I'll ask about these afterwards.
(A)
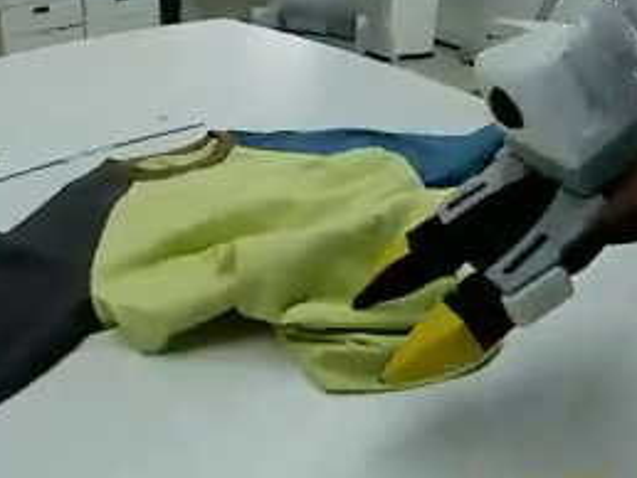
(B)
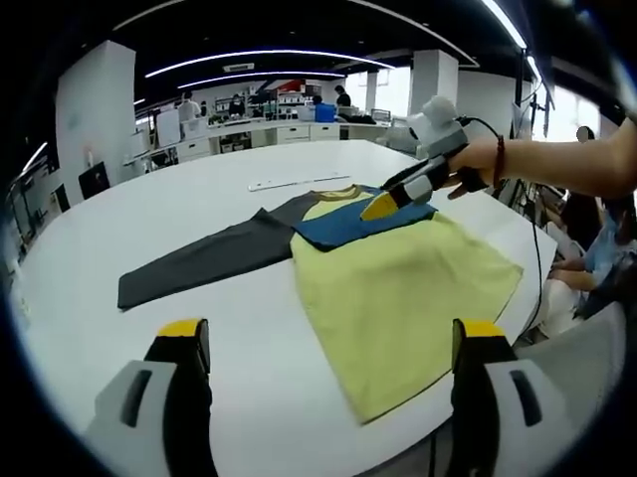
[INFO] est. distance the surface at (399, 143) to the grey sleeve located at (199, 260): 292.0 cm
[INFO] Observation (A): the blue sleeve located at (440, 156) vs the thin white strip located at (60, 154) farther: the blue sleeve
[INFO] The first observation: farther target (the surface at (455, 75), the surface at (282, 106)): the surface at (455, 75)
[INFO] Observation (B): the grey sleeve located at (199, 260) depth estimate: 28.1 cm
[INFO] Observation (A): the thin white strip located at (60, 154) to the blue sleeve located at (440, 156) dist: 39.1 cm
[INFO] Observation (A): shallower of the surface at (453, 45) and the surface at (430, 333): the surface at (430, 333)
